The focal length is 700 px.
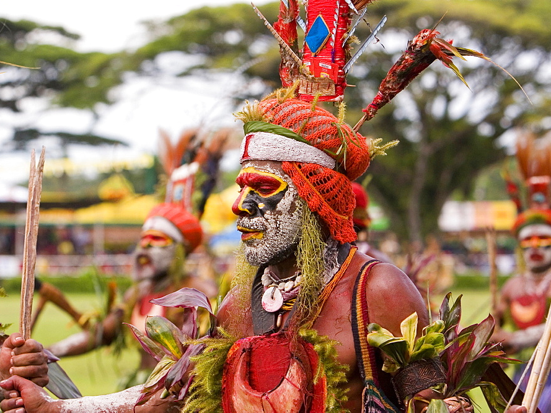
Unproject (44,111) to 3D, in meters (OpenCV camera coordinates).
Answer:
(-8.88, -3.68, 27.14)

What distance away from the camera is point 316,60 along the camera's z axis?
2.88m

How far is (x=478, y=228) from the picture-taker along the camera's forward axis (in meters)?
39.6

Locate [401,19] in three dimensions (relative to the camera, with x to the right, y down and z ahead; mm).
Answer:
(4096, -6092, 22826)

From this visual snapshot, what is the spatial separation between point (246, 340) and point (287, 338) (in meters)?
0.17

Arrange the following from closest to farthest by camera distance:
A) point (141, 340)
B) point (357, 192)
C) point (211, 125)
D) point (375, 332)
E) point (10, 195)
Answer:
point (375, 332)
point (141, 340)
point (357, 192)
point (211, 125)
point (10, 195)

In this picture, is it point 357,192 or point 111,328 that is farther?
point 111,328

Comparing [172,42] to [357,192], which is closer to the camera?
[357,192]

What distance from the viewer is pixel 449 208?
41.4m

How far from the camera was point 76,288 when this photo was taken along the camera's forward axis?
22868 mm

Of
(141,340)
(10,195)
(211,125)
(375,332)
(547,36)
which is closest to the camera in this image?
(375,332)

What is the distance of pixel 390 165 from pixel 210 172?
19754 millimetres

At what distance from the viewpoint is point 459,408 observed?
2.34 metres

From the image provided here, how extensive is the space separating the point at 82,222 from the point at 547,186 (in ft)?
92.3

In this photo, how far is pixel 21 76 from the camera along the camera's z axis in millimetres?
26127

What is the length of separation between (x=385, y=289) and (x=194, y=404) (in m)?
0.83

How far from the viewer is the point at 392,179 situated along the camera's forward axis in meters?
26.7

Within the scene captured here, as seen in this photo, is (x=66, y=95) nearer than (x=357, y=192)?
No

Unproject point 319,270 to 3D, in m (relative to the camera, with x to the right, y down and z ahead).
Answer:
(0.17, 0.24, 2.63)

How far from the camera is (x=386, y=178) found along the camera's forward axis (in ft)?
87.5

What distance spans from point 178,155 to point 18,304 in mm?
13194

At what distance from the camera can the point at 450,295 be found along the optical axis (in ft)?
8.26

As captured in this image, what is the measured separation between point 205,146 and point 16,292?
16.7 m
